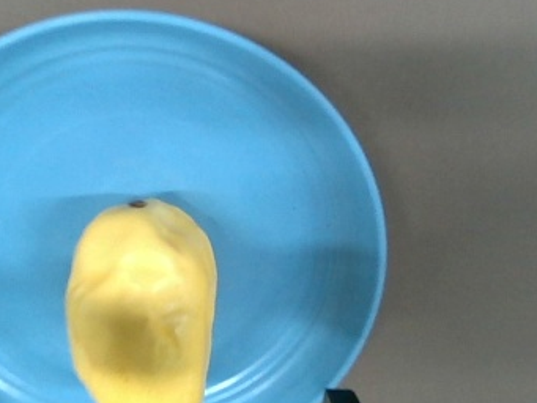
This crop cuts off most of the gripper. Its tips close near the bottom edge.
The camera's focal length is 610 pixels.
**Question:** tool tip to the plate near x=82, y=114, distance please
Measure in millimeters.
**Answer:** approx. 115 mm

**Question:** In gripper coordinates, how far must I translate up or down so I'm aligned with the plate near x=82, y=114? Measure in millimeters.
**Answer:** 76 mm up

